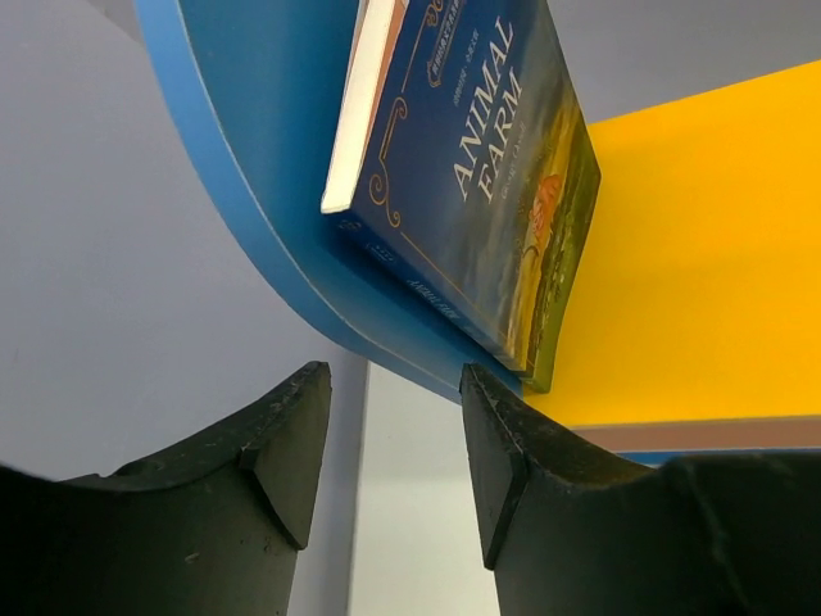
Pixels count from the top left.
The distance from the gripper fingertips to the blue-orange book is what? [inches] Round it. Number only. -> 3
